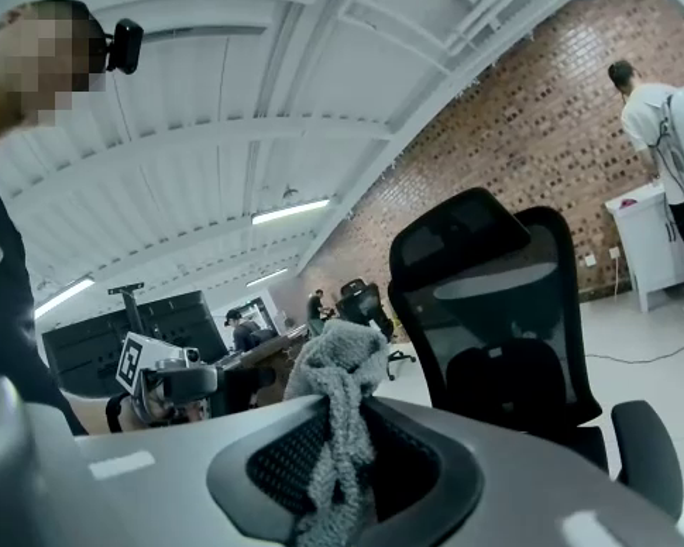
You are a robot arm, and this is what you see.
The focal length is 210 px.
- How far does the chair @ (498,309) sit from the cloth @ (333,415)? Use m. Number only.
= 0.51
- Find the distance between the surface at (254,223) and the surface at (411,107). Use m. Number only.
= 2.41
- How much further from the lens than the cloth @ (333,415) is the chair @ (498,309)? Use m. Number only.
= 0.34
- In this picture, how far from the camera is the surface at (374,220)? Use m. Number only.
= 3.34
